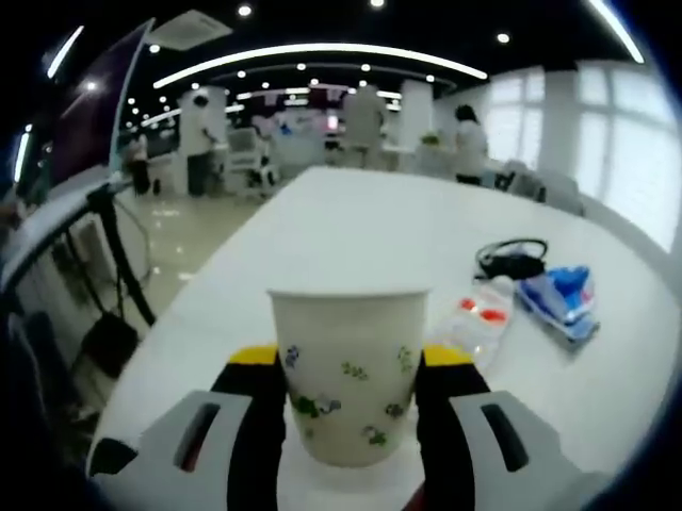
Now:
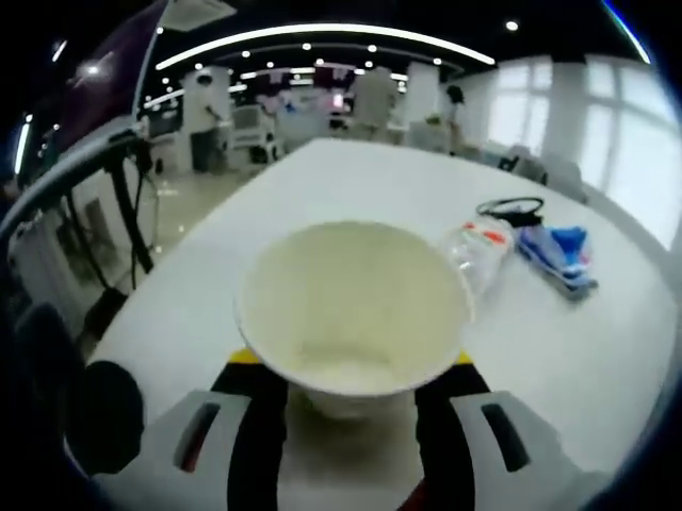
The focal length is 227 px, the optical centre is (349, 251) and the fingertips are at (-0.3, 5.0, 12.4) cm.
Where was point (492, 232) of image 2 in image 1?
[492, 309]
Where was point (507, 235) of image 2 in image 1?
[508, 303]
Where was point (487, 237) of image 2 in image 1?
[491, 317]
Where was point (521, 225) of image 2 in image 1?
[523, 277]
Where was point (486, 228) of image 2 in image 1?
[486, 305]
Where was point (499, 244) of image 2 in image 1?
[499, 320]
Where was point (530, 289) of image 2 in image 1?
[529, 347]
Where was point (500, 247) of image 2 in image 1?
[503, 325]
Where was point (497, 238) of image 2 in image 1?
[497, 316]
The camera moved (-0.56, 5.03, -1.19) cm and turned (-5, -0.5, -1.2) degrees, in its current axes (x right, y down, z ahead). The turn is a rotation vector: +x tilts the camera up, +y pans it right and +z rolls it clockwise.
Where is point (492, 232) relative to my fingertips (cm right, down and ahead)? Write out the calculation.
In image 1: (492, 309)
Lens distortion: too large to triangulate
Estimated depth ≈ 16.4 cm
Right of the camera ≈ 12.2 cm
Down from the camera ≈ -1.6 cm
From the fingertips = (right, down, depth) − fingertips = (12.2, -1.6, 16.4) − (-0.3, 5.0, 12.4) = (12.5, -6.6, 4.0) cm
Between the fingers? no
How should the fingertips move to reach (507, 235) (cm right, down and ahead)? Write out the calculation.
In image 1: (508, 303)
Lens distortion: too large to triangulate
Estimated depth ≈ 17.0 cm
Right of the camera ≈ 14.5 cm
Down from the camera ≈ -1.4 cm
From the fingertips = (right, down, depth) − fingertips = (14.5, -1.4, 17.0) − (-0.3, 5.0, 12.4) = (14.8, -6.4, 4.6) cm
Between the fingers? no
